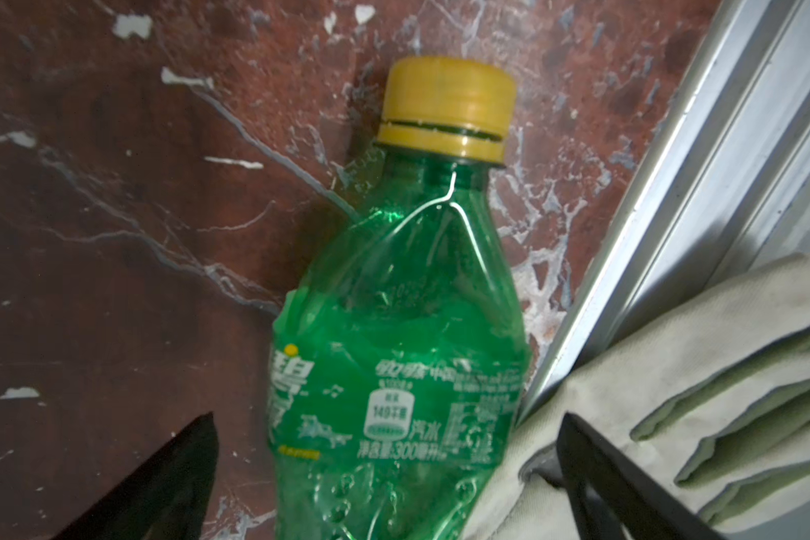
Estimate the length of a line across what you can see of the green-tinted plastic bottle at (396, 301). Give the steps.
Real size: about 5.9 cm
Endpoints: (285, 301), (518, 301)
Size in the image = 518 - 285 = 233 px
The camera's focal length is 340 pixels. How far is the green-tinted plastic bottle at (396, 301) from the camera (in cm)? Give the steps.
Distance = focal length * real size / size in the image = 340 * 5.9 / 233 = 8.6 cm
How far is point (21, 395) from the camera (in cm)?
11.4
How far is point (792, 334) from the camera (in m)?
0.124
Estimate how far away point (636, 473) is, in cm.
7.0
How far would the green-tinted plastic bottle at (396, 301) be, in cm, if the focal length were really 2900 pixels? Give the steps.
Distance = focal length * real size / size in the image = 2900 * 5.9 / 233 = 73.4 cm
